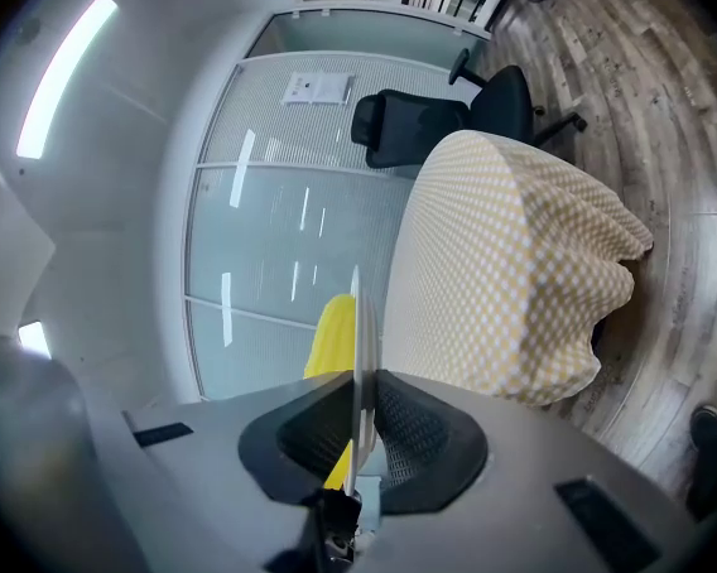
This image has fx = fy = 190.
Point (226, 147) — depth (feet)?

3.8 feet

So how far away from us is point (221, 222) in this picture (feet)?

4.2 feet

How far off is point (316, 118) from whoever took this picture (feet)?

3.6 feet

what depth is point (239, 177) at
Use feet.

4.0 feet

